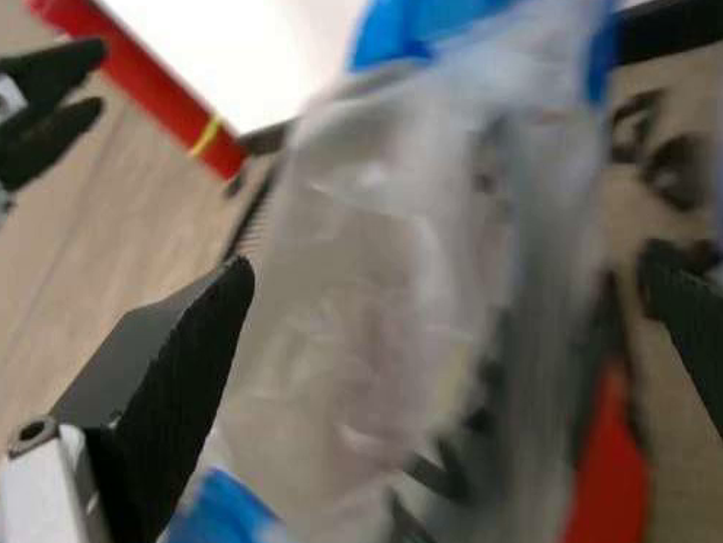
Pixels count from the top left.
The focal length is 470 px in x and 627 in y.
More than 700 millimetres between the camera and the spot at <701, 28>?
Answer: No
Which lies at a shorter distance from the camera: the spot at <156, 86> or the spot at <719, 494>?
Answer: The spot at <719, 494> is closer.
quick q: the spot at <210, 37> farther from cam than the spot at <624, 200>?
Answer: Yes
If I'm looking through this camera, how far away is the spot at <205, 195>? Measure in mm. Roughly is fine.
Answer: About 1113 millimetres.
From this vantage point, how far off is the spot at <131, 277>? Measure in mm. Roughly is fine.
Answer: Roughly 1260 millimetres.
